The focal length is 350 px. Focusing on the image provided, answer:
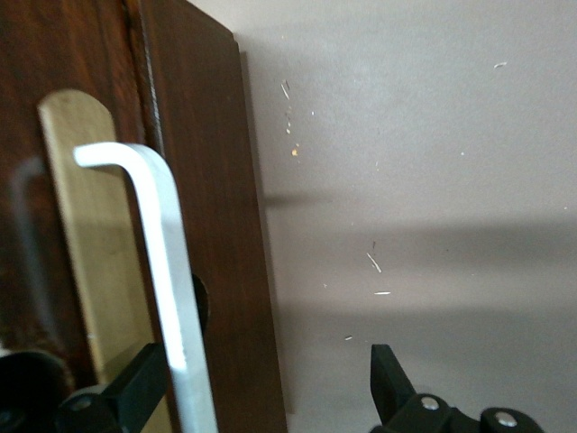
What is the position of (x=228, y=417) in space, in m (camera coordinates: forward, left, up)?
(0.201, 0.036, -0.114)

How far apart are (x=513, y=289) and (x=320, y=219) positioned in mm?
139

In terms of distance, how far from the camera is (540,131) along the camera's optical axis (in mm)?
210

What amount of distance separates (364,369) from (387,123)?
18.8 centimetres

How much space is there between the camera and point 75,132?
126 mm

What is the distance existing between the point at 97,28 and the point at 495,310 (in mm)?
276

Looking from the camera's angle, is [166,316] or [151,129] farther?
[151,129]

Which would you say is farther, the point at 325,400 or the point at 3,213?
the point at 325,400

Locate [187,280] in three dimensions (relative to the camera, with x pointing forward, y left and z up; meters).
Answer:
(0.129, 0.039, -0.022)

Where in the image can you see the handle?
(172, 299)

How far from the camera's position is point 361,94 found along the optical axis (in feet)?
0.788

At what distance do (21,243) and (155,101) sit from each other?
0.283 feet

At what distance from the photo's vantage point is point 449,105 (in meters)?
0.224

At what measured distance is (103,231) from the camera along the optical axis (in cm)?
13.3

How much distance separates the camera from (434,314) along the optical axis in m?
0.251

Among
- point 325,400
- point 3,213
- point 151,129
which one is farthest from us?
point 325,400

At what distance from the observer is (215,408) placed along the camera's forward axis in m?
0.187

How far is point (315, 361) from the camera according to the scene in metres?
0.289
